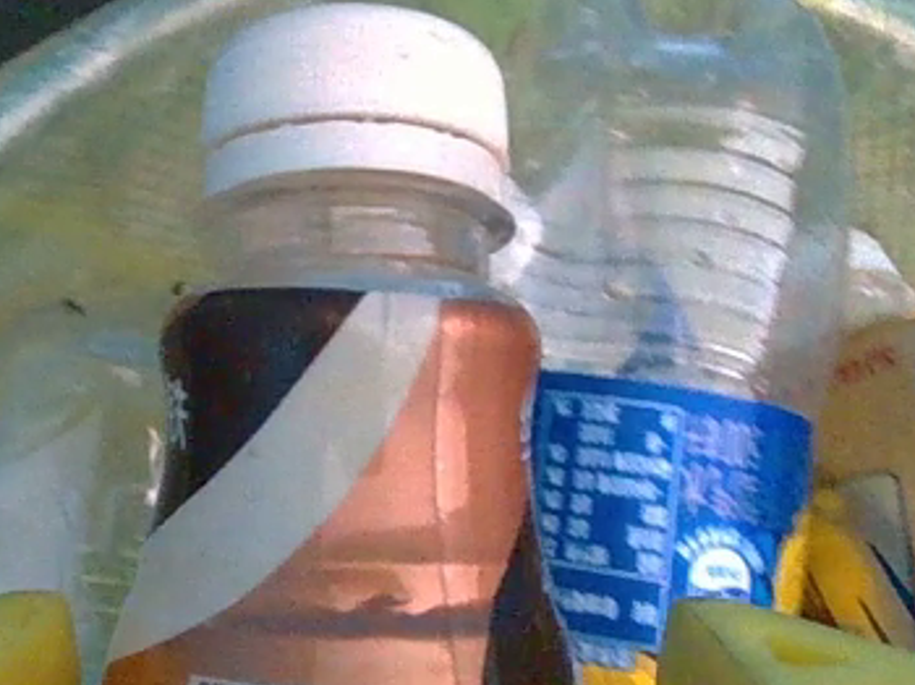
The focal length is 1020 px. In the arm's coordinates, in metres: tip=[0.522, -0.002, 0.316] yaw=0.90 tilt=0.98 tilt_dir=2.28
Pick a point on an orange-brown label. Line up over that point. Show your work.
Orange-brown label: pixel (354, 641)
Going straight down, the gripper lands at: (366, 646)
Gap right in the picture ≈ -0.004 m
Gap up in the picture ≈ -0.002 m
Picture right, in the arm's axes = (cos(yaw), sin(yaw)) = (cos(0.90), sin(0.90)) = (0.622, 0.783)
Picture up, in the arm's axes = (-sin(yaw), cos(yaw)) = (-0.783, 0.622)
Move = gap right · picture right + gap up · picture up = -0.004 · (0.622, 0.783) + (-0.002) · (-0.783, 0.622) = (-0.001, -0.004) m
Target = tip + move = (0.522, -0.002) + (-0.001, -0.004) = (0.521, -0.006) m
Distance to move = √((-0.001)² + (-0.004)²) = 0.004 m
Lined up before moving (within 0.02 m)? 0.004 < 0.02, so yes
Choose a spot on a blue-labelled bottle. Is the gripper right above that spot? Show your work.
Blue-labelled bottle: pixel (667, 495)
Going straight down, the gripper lands at: (366, 646)
Gap right in the picture ≈ 0.045 m
Gap up in the picture ≈ 0.022 m
Picture right, in the arm's axes = (cos(yaw), sin(yaw)) = (cos(0.90), sin(0.90)) = (0.622, 0.783)
Picture up, in the arm's axes = (-sin(yaw), cos(yaw)) = (-0.783, 0.622)
Move = gap right · picture right + gap up · picture up = 0.045 · (0.622, 0.783) + 0.022 · (-0.783, 0.622) = (0.011, 0.049) m
Target = tip + move = (0.522, -0.002) + (0.011, 0.049) = (0.533, 0.047) m
Distance to move = √(0.011² + 0.049²) = 0.050 m
Lined up (within 0.02 m)? 0.050 ≥ 0.02, so no
